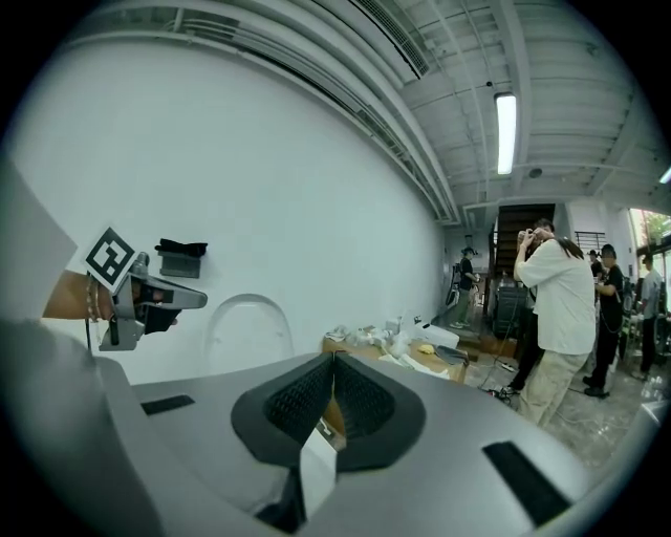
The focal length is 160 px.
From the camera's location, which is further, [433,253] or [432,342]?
[433,253]

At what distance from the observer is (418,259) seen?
224.3 cm

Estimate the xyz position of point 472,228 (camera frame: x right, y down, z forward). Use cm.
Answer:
(345.4, -111.6, 323.5)

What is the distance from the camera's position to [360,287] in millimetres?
1298

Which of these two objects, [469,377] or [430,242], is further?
[430,242]

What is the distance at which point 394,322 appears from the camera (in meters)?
1.35

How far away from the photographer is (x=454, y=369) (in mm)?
617

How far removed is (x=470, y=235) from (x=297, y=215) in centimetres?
498.3

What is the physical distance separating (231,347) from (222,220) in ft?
1.84

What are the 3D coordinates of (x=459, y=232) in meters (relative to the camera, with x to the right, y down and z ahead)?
(3.396, -1.094, 3.666)

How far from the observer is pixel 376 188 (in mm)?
1477

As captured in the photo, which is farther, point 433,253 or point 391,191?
point 433,253

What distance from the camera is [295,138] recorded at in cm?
85.5

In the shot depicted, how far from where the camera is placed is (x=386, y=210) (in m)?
1.59

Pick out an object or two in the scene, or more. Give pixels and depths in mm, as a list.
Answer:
- seat (245, 326): 561 mm

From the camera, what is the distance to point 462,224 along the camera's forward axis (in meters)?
3.19

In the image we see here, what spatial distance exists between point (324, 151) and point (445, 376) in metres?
1.56

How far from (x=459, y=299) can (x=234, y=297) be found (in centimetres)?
372.6
